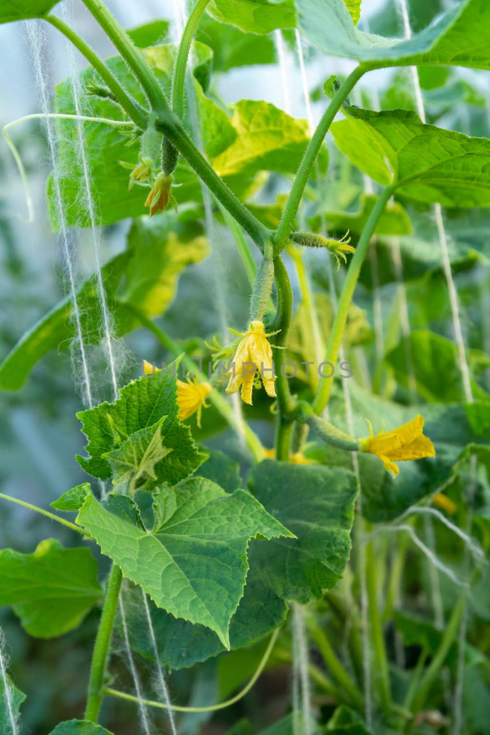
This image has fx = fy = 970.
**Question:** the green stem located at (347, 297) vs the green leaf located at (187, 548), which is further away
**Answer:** green stem

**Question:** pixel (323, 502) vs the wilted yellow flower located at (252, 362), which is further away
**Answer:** pixel (323, 502)

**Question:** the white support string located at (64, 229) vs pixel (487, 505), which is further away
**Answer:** pixel (487, 505)

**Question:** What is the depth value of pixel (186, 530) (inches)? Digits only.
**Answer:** 20

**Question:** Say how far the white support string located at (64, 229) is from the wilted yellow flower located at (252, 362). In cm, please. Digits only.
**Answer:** 14

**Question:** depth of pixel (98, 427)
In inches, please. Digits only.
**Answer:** 20

